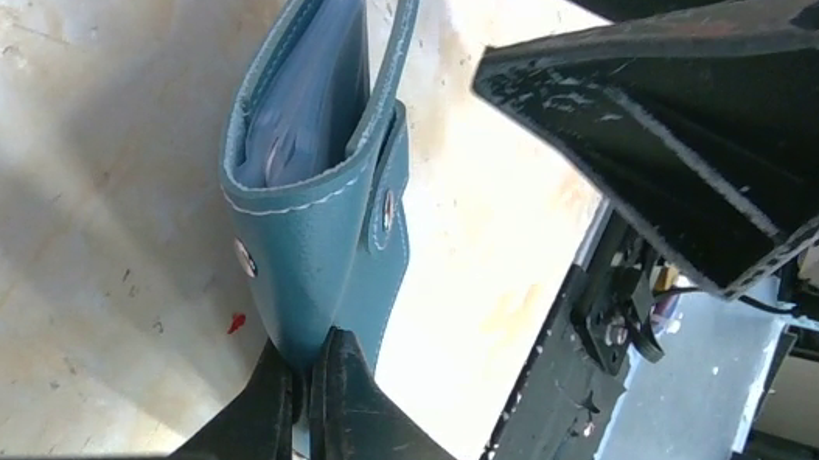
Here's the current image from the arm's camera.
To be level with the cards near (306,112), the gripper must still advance 1.5 centimetres.
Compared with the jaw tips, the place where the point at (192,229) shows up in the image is higher.
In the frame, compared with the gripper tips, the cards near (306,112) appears higher.
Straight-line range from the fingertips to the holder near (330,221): 4.7 centimetres.
